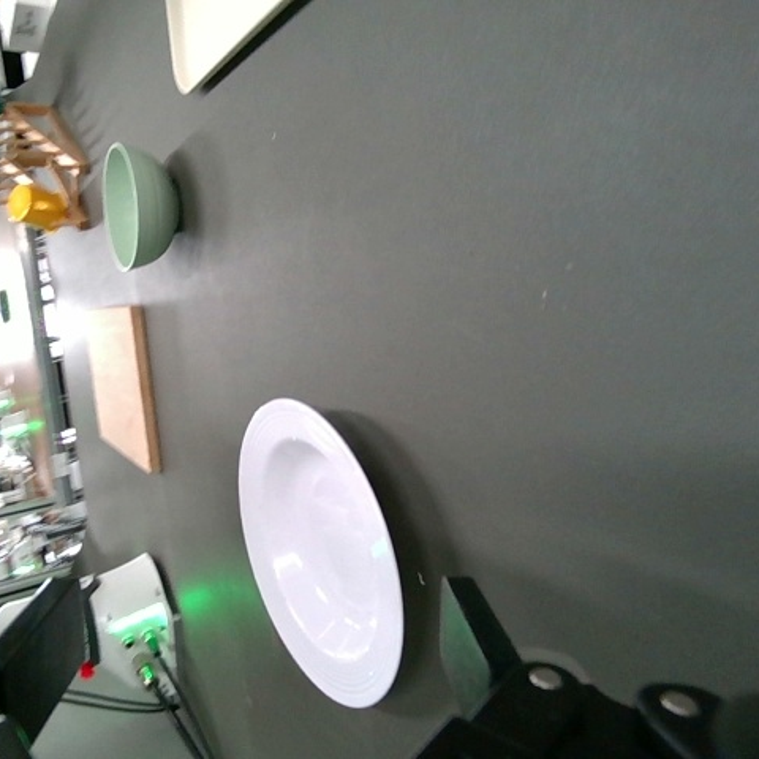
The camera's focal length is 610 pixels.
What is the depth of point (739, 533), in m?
0.220
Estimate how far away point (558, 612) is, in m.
0.295
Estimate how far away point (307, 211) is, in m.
0.440
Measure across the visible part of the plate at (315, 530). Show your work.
Real span ≈ 21.3 cm
Edges: (268, 404), (373, 702)
Span in pixels = √((373 - 268)² + (702 - 404)²) = 316 px
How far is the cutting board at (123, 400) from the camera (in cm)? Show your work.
Real span ≈ 23.9 cm
Edges: (113, 309), (131, 461)
Span in pixels = √((131 - 113)² + (461 - 309)²) = 153 px
Depth = focal length · real span / span in pixels = 610 · 23.9 / 153 = 95.3 cm
